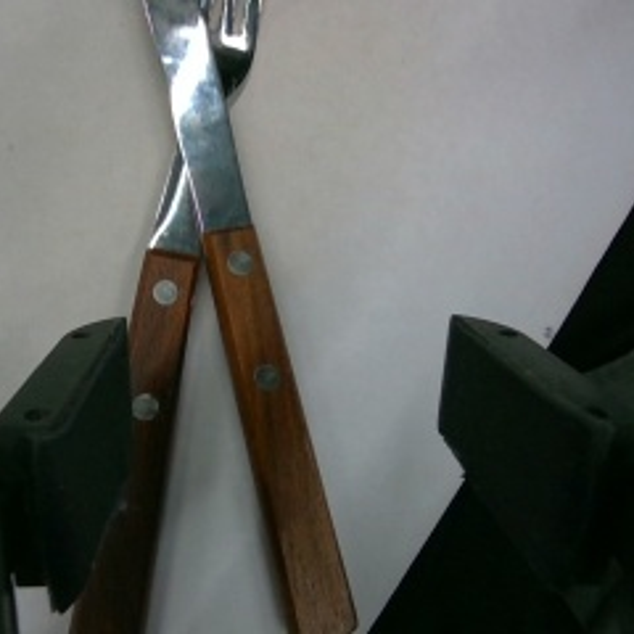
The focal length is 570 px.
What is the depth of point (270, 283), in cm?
14.8
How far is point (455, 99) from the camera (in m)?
0.16
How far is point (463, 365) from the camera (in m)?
0.10
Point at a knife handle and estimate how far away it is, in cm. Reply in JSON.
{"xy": [278, 445], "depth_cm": 13.1}
